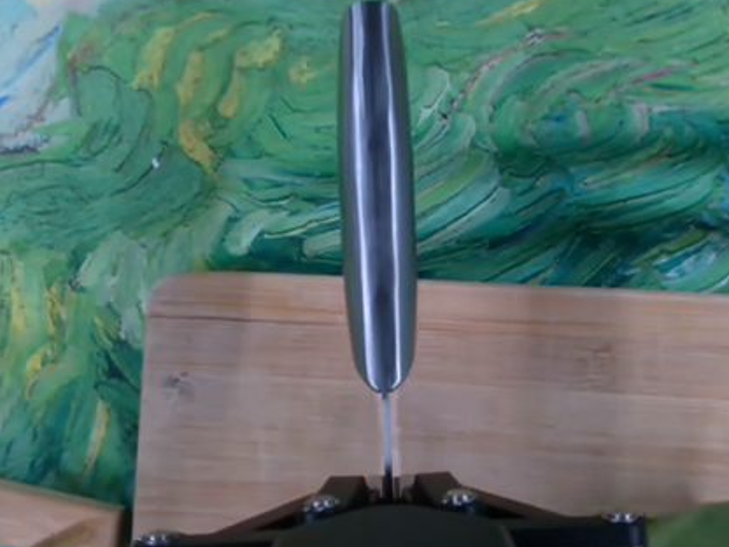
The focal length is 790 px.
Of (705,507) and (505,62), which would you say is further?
(505,62)

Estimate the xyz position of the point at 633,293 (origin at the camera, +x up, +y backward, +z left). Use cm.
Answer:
(-0.8, -29.9, -10.3)

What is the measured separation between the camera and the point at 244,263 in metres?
0.322

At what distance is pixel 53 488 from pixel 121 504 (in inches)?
1.13

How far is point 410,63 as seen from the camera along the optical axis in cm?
33.0

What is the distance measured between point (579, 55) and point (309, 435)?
19.2 centimetres

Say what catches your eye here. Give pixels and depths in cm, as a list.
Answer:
- knife (375, 179): 16.2 cm

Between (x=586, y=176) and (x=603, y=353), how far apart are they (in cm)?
6.9

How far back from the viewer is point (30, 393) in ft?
1.073

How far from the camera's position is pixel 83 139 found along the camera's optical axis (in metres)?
0.330

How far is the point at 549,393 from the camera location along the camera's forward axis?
0.298 meters

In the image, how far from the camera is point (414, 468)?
29.9 centimetres

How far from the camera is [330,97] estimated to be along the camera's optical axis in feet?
1.075

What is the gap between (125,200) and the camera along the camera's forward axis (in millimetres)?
328

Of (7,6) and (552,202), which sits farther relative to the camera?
(7,6)

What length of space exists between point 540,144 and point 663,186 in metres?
0.051

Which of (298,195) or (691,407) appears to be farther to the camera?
(298,195)

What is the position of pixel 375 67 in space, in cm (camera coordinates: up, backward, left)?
(4.2, -16.1, -0.2)
